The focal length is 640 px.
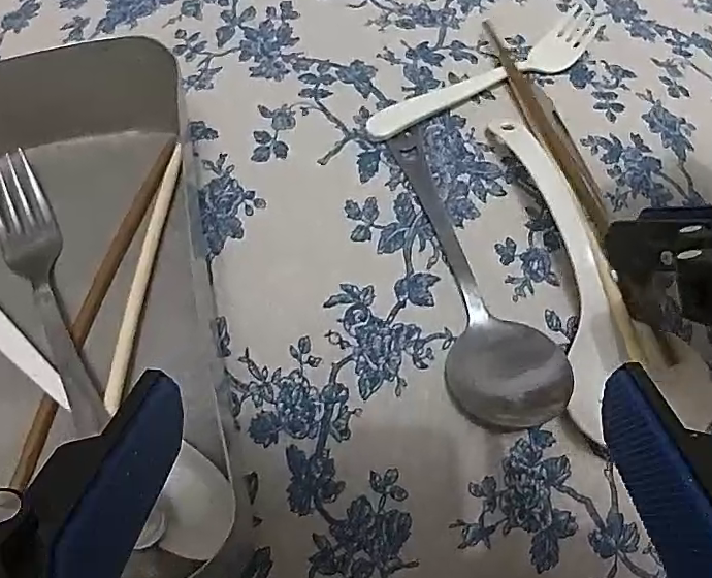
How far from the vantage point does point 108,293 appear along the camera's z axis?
233mm

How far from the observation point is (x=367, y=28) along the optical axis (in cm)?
32.6

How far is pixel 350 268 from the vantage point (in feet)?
0.813

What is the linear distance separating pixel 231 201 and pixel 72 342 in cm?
8.9

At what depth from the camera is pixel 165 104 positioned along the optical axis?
26.0 cm

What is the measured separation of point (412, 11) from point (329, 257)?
0.173 metres

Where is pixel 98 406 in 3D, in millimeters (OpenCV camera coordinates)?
(-85, 41, 197)

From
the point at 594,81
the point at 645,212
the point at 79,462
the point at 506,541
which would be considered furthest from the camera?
the point at 594,81

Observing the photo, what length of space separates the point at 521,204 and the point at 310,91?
0.380 feet

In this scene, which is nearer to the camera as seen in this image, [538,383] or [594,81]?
[538,383]

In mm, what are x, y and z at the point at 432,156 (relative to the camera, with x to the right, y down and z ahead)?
(35, -59, 280)

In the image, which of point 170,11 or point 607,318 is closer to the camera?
point 607,318

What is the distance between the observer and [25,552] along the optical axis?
0.074 m

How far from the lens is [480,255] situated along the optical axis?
253 millimetres

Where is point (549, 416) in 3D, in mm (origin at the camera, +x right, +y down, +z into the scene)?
(65, 45, 208)

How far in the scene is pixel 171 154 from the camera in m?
0.266

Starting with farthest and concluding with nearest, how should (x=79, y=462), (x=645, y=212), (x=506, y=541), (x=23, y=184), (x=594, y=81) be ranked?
(x=594, y=81) → (x=23, y=184) → (x=645, y=212) → (x=506, y=541) → (x=79, y=462)

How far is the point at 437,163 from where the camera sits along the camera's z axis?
27.8 centimetres

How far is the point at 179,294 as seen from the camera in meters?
0.236

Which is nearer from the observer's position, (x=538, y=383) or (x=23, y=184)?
(x=538, y=383)

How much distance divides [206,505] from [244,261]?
3.97 inches

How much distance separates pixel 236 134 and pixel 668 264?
19.2 cm

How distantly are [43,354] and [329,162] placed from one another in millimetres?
145
